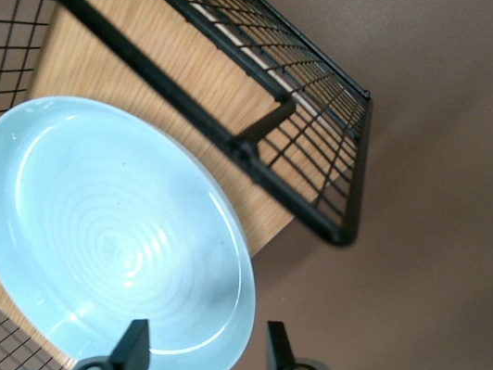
How far would the fingers have to move in a straight line to touch the plate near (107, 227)? Answer in a sentence.
The gap from the gripper tips to the plate is around 8.2 centimeters.

